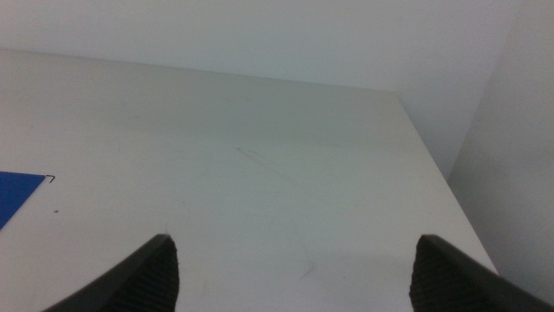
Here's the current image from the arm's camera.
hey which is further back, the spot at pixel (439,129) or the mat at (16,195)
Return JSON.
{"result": "spot at pixel (439,129)"}

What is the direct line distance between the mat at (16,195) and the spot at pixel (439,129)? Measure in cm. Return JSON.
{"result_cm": 63}

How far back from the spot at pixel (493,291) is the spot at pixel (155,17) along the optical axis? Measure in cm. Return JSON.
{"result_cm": 51}

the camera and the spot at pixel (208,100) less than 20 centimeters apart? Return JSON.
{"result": false}

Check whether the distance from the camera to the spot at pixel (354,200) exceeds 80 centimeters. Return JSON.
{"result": false}

